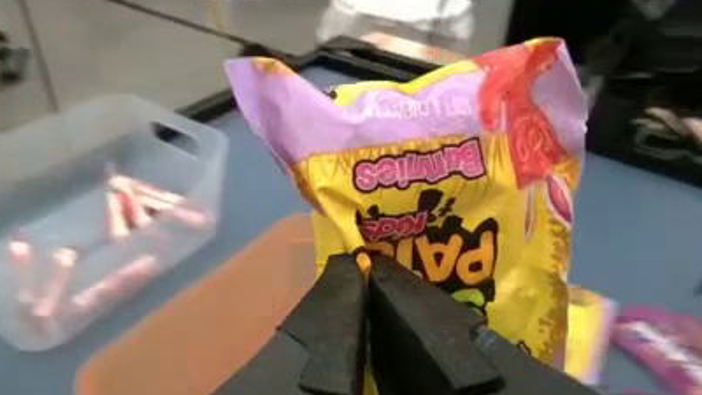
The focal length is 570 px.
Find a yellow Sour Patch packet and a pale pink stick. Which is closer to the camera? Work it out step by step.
Yellow Sour Patch packet: at (430, 162), depth ≈ 10.6 cm
Pale pink stick: at (127, 278), depth ≈ 39.9 cm
Depths: 10.6 < 39.9
Answer: yellow Sour Patch packet
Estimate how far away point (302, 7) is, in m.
3.808
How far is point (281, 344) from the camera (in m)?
0.069
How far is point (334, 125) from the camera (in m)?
0.106
